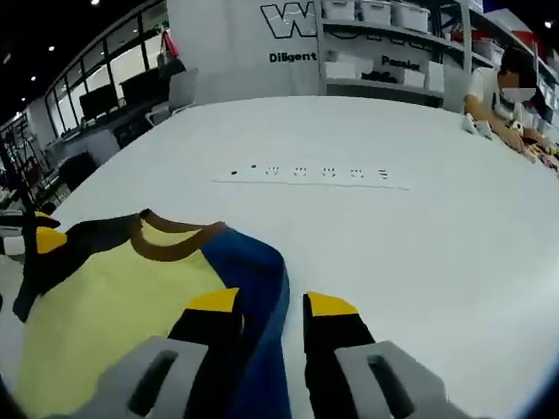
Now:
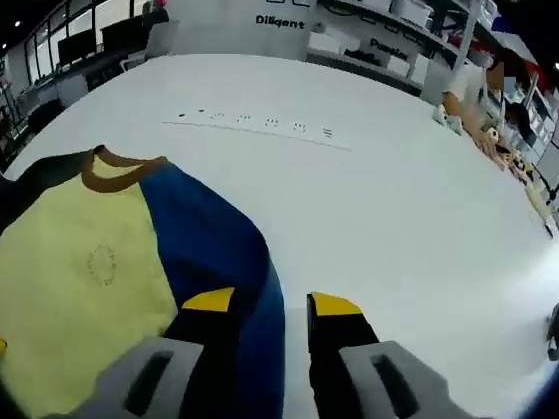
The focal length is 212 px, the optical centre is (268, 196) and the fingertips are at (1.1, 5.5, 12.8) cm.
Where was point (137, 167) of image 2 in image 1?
[195, 233]
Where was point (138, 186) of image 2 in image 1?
[201, 254]
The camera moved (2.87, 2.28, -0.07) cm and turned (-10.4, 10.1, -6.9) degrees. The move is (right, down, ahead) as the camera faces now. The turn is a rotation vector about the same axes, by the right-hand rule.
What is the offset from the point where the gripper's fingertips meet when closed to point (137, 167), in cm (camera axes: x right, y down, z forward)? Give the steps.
Same point in image 1: (195, 233)
Lens distortion: too large to triangulate
Depth by eye ≈ 20.0 cm
Right of the camera ≈ -14.5 cm
Down from the camera ≈ -3.2 cm
Offset = (right, down, depth) - fingertips = (-14.5, -3.2, 20.0) - (1.1, 5.5, 12.8) = (-15.6, -8.7, 7.2) cm
Between the fingers? no
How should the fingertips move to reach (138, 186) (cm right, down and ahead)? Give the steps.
Same point in image 1: (201, 254)
Lens distortion: too large to triangulate
Depth by eye ≈ 18.4 cm
Right of the camera ≈ -13.1 cm
Down from the camera ≈ -1.0 cm
Offset = (right, down, depth) - fingertips = (-13.1, -1.0, 18.4) - (1.1, 5.5, 12.8) = (-14.2, -6.5, 5.6) cm
Between the fingers? no
